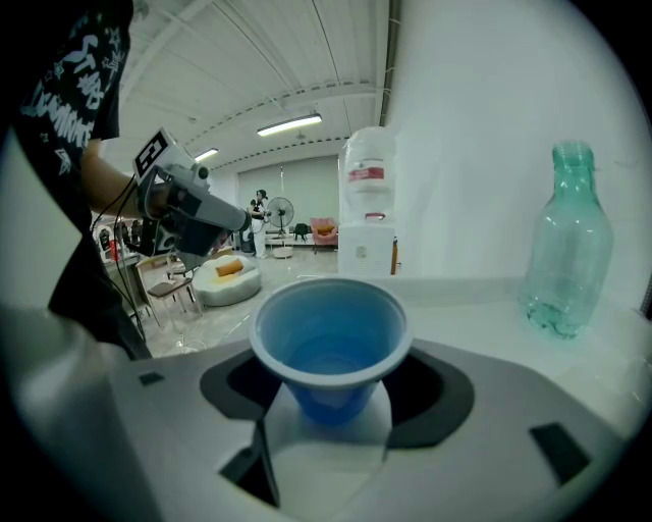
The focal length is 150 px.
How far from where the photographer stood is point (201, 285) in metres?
1.441

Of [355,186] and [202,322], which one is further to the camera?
[202,322]

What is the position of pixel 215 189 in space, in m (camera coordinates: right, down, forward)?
(-3.876, -2.312, 4.197)

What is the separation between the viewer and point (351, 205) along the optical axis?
0.791 metres

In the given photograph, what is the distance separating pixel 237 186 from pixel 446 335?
5525 millimetres

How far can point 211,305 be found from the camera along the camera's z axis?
1425 millimetres

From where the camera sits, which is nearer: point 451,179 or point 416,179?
point 451,179

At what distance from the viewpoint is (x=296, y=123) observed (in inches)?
81.89

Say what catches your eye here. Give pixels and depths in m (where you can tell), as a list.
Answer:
- cup [328,342]: 0.111 m
- teal plastic bottle [567,250]

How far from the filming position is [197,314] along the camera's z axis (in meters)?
1.302

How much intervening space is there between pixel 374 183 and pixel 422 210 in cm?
50.4

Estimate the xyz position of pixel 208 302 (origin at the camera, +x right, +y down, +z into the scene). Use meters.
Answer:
(-1.360, 0.494, 1.407)

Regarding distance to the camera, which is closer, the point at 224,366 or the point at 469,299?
the point at 224,366

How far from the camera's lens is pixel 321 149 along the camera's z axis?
11.609 ft

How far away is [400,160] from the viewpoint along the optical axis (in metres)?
1.440

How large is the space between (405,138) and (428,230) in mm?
1007

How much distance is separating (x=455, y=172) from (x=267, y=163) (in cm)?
471.4

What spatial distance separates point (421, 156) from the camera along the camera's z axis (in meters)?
0.866
